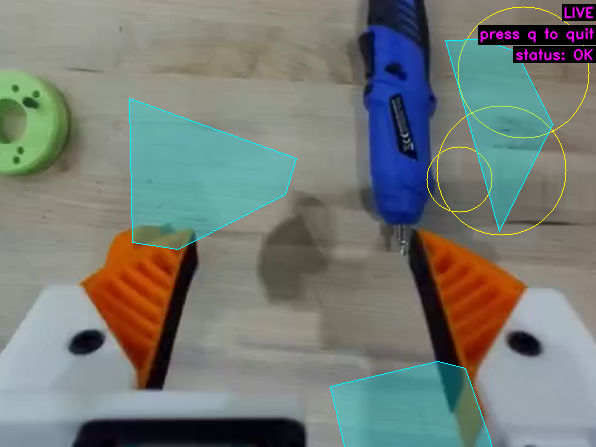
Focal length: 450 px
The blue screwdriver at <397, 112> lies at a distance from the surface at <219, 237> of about 17.9 centimetres.
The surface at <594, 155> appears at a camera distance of 37.1 centimetres.
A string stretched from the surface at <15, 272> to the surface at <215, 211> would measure 18.7 centimetres.
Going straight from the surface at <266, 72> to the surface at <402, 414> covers 31.2 centimetres.
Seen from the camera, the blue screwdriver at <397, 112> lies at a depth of 33.7 centimetres.
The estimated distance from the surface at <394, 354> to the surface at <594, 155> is 23.2 centimetres.
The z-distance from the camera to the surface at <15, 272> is 40.3 centimetres.
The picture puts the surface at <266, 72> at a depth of 38.6 centimetres.
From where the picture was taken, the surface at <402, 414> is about 38.4 centimetres away.
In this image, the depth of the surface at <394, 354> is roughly 38.4 centimetres.
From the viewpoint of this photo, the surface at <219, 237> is 39.1 centimetres away.
